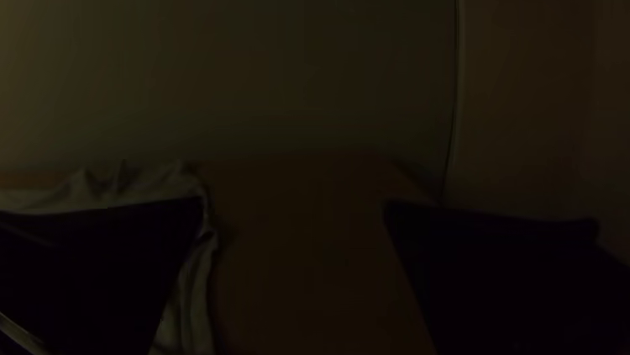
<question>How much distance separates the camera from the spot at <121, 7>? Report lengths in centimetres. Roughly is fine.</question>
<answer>Around 41 cm.</answer>
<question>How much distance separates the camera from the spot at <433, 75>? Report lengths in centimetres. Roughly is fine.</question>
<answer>Around 63 cm.</answer>
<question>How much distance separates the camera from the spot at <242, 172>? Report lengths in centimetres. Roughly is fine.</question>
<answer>Around 51 cm.</answer>
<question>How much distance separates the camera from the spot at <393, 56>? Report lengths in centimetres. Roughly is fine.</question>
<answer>Around 59 cm.</answer>
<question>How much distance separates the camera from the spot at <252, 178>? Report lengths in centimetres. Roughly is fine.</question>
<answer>Around 48 cm.</answer>
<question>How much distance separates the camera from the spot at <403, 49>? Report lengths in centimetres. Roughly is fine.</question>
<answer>Around 58 cm.</answer>
